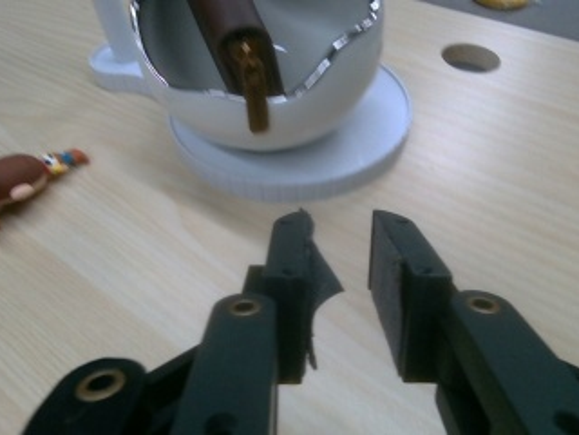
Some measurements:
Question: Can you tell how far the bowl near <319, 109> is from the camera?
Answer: 19.6 cm.

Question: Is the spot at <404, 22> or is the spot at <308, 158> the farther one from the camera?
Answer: The spot at <404, 22>.

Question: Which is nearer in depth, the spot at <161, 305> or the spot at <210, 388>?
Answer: The spot at <210, 388>.

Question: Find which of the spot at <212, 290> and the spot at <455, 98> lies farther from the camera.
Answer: The spot at <455, 98>.

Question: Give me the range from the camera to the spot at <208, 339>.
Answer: 6.4 cm.

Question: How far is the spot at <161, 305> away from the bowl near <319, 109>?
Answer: 12.4 cm.

